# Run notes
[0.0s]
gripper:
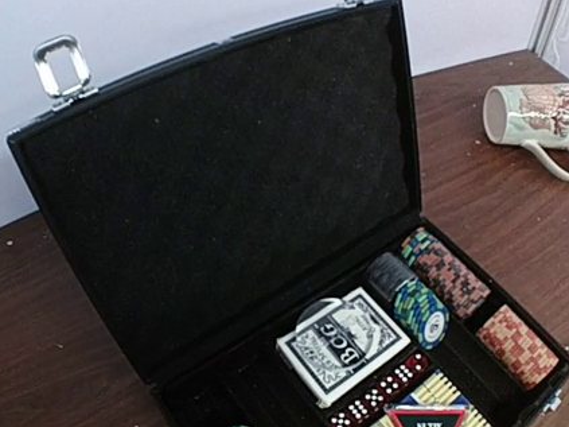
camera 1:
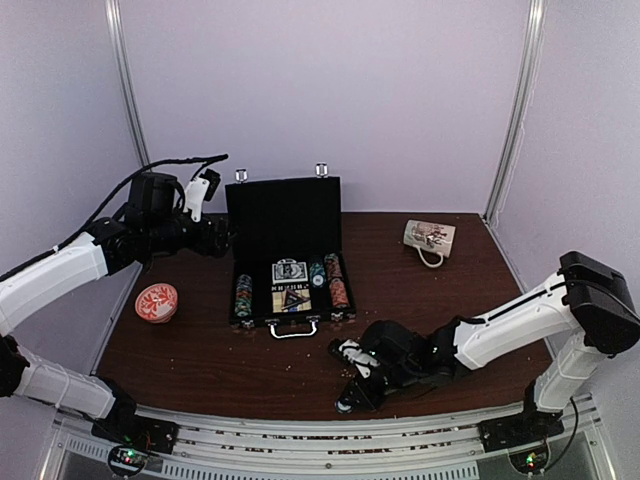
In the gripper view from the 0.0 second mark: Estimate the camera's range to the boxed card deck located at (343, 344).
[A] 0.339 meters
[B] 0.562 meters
[A] 0.339 meters
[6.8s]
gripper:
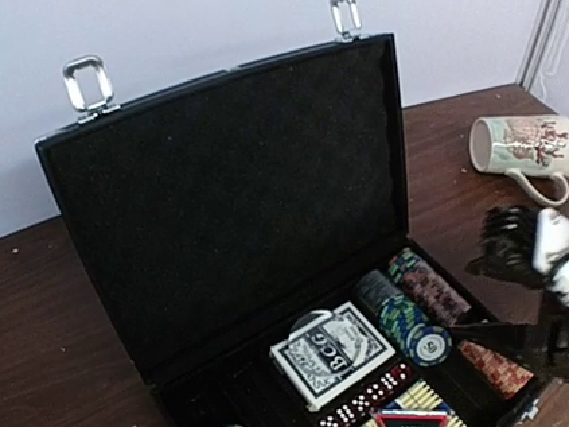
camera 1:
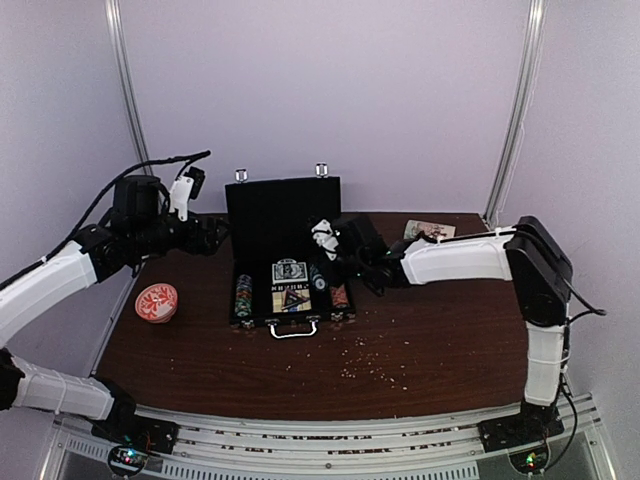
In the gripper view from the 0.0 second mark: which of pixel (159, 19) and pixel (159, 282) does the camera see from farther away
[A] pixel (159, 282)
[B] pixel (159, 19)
[B] pixel (159, 19)
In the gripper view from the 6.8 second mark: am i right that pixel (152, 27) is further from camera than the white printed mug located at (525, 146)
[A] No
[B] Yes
[A] No
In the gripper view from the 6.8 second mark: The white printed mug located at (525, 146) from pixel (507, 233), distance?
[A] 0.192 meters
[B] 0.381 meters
[B] 0.381 meters
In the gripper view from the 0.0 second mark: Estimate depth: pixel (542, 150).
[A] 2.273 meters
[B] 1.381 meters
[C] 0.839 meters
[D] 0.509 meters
[D] 0.509 meters
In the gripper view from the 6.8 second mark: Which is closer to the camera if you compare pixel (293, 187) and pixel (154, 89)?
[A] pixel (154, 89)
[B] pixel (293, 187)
[B] pixel (293, 187)
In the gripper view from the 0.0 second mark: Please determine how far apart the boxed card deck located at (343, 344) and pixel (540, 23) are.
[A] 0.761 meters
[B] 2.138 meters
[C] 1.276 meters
[A] 0.761 meters
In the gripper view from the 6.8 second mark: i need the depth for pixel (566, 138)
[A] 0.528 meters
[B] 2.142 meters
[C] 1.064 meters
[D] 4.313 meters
[A] 0.528 meters
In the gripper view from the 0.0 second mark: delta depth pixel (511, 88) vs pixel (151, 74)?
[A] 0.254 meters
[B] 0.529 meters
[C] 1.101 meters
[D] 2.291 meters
[A] 0.254 meters
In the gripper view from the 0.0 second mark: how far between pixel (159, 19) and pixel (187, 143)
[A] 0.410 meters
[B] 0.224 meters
[B] 0.224 meters
